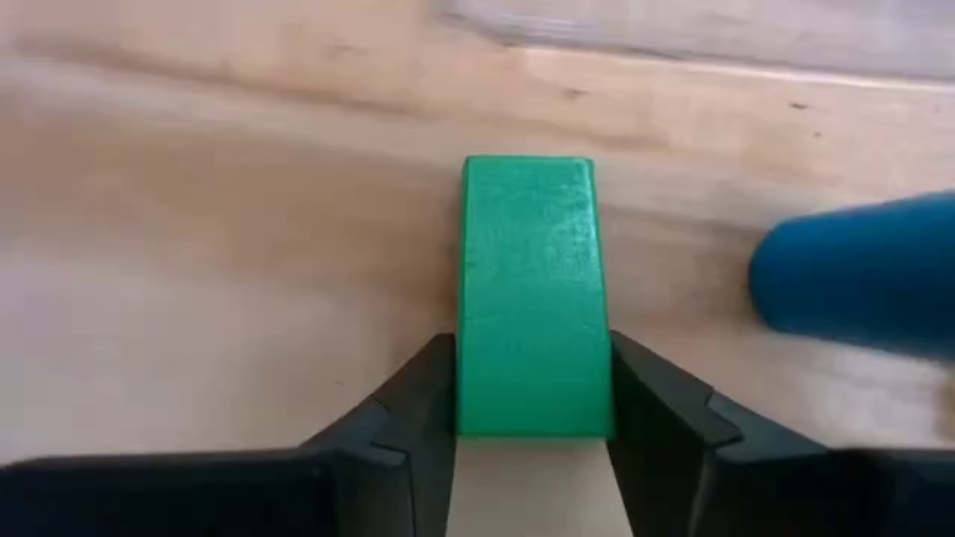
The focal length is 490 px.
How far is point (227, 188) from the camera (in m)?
0.119
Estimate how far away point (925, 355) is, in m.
0.084
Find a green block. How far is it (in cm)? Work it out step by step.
Position in the image: (531, 296)
Edges: (534, 157), (534, 436)
Apparent size = 436 - 157 = 279 px
True size: about 5.9 cm
Depth = focal length * true size / apparent size = 490 * 5.9 / 279 = 10.4 cm
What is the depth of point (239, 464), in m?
0.035
